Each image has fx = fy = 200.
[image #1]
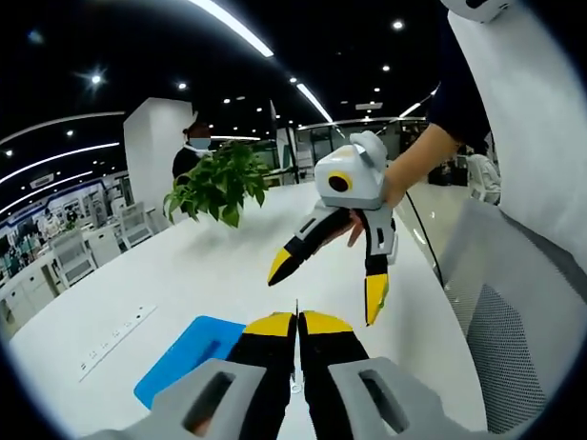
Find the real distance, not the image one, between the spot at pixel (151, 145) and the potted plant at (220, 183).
I'd say 2884 mm.
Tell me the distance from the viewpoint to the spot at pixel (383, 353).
Around 195 mm.
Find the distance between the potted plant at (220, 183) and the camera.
548 mm or so.
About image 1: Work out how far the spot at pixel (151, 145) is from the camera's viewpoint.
2378 mm, roughly.
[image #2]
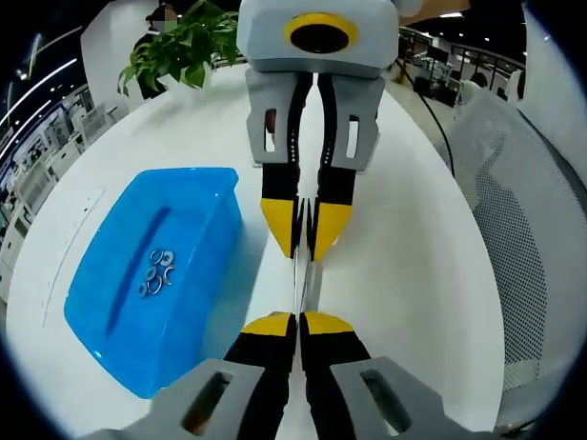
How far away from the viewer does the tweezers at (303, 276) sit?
I'd estimate 144 mm.
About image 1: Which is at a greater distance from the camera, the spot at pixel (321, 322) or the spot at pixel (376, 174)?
Farther: the spot at pixel (376, 174)
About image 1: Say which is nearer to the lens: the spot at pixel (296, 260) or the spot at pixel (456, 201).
The spot at pixel (296, 260).
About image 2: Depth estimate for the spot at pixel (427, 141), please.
Approximately 285 mm.
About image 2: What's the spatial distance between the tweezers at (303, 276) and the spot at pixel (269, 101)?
Around 120 mm, point to point.
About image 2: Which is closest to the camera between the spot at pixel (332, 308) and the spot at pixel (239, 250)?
The spot at pixel (332, 308) is the nearer one.
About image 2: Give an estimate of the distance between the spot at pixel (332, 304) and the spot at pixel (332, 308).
Best guess: 3 mm.
